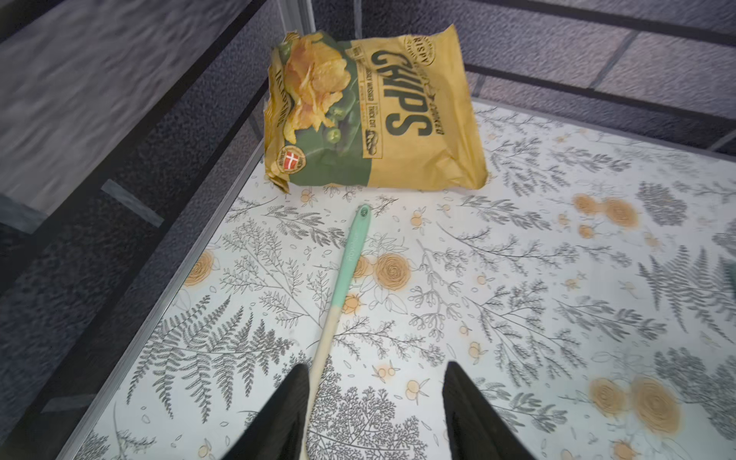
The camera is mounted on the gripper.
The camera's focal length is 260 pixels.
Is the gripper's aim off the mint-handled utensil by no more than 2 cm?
no
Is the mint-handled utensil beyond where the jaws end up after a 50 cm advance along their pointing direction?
no
